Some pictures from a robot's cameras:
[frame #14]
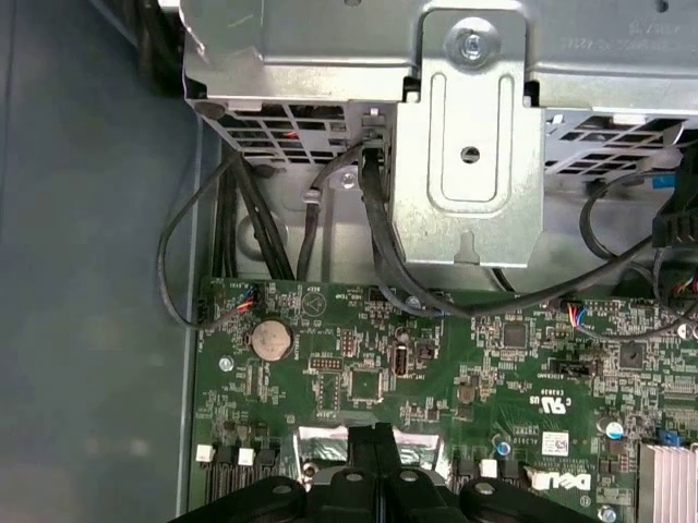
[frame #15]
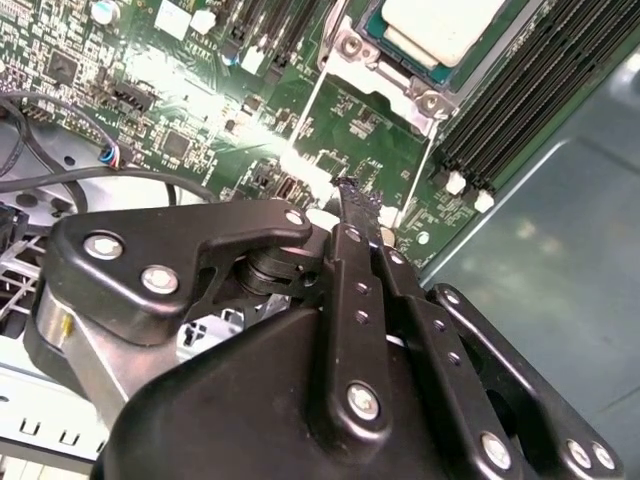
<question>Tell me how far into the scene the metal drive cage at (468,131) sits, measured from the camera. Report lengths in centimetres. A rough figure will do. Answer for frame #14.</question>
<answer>roughly 14 centimeters</answer>
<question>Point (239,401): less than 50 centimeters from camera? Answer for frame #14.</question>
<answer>yep</answer>
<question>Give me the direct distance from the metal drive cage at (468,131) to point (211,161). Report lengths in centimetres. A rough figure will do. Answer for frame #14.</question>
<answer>roughly 14 centimeters</answer>
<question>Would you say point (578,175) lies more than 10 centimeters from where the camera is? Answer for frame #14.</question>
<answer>yep</answer>
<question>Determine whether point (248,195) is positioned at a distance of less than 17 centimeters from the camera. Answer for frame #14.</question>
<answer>nope</answer>
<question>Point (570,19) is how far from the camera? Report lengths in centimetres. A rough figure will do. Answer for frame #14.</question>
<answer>roughly 14 centimeters</answer>
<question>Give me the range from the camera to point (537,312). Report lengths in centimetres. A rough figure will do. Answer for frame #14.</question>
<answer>roughly 22 centimeters</answer>
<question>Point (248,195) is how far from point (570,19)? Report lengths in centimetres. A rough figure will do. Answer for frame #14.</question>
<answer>roughly 16 centimeters</answer>
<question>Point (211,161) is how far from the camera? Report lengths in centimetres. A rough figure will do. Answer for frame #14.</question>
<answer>roughly 22 centimeters</answer>
